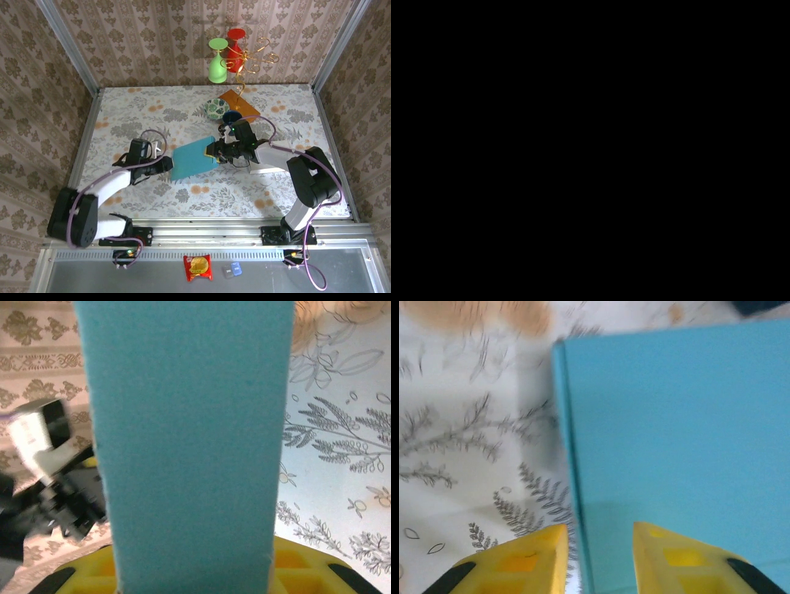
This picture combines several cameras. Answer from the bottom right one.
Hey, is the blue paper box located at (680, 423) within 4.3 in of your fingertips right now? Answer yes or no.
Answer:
Yes
